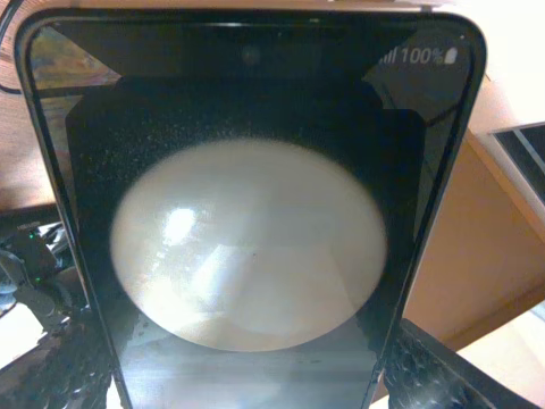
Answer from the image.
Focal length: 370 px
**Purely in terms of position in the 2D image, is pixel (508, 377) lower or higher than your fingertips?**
lower

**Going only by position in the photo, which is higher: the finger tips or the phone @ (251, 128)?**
the phone @ (251, 128)

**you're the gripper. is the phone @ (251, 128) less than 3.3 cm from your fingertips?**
no

